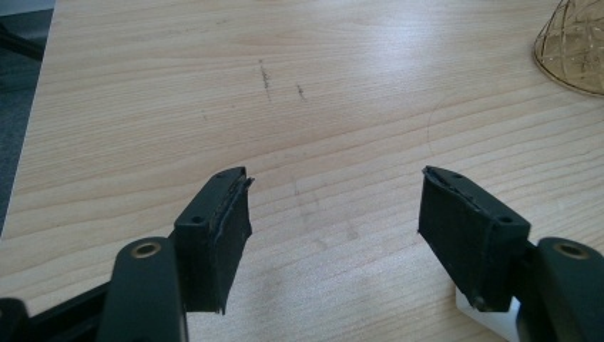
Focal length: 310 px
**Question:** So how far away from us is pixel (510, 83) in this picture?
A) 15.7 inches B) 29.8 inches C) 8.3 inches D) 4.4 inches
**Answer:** C)

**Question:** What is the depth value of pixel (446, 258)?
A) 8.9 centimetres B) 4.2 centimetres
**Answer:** A)

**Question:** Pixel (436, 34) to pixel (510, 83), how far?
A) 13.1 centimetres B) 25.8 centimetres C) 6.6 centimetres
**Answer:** C)

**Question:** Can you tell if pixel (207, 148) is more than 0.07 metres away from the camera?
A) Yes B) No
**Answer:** A)

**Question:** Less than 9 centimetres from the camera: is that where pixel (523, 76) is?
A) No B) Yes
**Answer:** A)

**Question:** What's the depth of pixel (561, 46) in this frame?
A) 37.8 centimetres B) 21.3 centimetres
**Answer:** B)

